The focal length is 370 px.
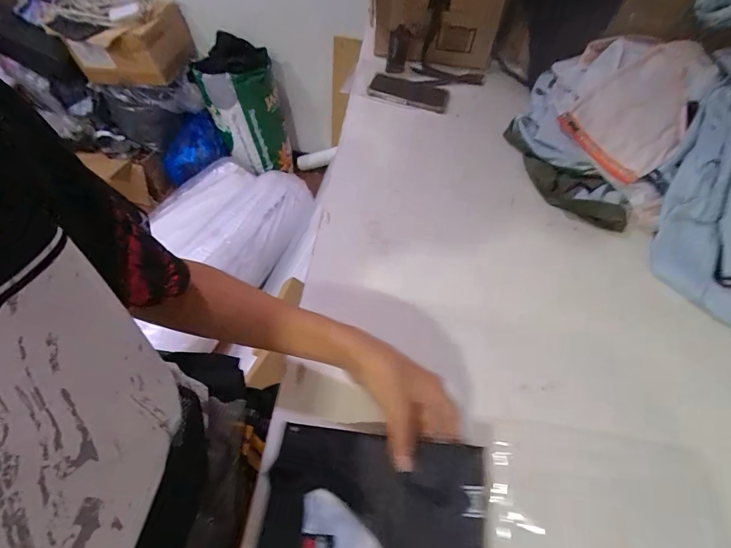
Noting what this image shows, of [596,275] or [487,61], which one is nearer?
[596,275]

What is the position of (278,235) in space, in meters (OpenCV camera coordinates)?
(-0.344, -0.152, 1.474)

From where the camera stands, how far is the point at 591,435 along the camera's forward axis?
423 millimetres

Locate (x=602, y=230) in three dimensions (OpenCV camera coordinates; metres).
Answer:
(0.388, -0.071, 0.610)

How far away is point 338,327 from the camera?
365 millimetres

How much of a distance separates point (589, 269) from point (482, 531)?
39.3cm

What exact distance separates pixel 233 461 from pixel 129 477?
14.9 centimetres

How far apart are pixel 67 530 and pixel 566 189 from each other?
724mm

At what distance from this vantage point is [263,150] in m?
1.62

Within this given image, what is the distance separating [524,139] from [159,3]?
1437 mm

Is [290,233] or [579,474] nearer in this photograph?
[579,474]

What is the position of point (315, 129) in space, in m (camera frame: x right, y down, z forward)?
(-0.228, -0.655, 1.691)

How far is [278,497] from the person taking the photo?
0.36 m

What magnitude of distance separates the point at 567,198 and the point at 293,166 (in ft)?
5.14

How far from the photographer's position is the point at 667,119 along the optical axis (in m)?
0.59

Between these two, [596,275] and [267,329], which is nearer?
[267,329]

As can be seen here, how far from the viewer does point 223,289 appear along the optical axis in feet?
1.21

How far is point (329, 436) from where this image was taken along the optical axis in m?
0.39

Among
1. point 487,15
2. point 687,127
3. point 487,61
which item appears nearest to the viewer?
point 687,127

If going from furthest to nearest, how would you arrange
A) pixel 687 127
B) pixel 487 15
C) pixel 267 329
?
pixel 487 15 → pixel 687 127 → pixel 267 329

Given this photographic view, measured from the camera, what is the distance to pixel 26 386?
216 millimetres

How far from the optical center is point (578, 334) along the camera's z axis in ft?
1.60

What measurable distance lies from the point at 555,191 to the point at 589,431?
0.40m
